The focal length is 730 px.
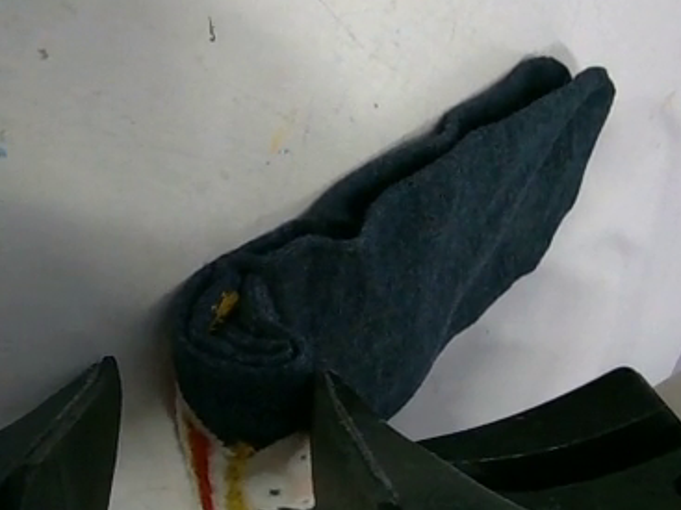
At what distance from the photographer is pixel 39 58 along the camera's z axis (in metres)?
0.112

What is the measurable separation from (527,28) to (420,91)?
0.176ft

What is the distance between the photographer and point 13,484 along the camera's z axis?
7.9 cm

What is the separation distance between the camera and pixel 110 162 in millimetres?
129

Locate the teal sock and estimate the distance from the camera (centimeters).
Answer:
(431, 236), 20.0 centimeters

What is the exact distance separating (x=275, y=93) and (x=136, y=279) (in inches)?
1.95

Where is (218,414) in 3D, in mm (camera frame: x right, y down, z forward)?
(-26, 34, 150)

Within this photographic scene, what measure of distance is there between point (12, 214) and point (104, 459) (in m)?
0.046

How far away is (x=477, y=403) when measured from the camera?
0.316 meters

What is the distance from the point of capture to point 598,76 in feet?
0.857

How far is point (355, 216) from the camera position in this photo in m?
0.189

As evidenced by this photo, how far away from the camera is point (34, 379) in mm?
132

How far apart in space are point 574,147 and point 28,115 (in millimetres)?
197

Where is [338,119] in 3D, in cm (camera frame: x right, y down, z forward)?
(-0.1, -3.2, 17.6)

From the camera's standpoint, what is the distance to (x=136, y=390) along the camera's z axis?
0.154 metres

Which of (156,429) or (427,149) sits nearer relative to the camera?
(156,429)

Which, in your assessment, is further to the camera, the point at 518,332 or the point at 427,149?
the point at 518,332

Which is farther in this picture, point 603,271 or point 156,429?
point 603,271
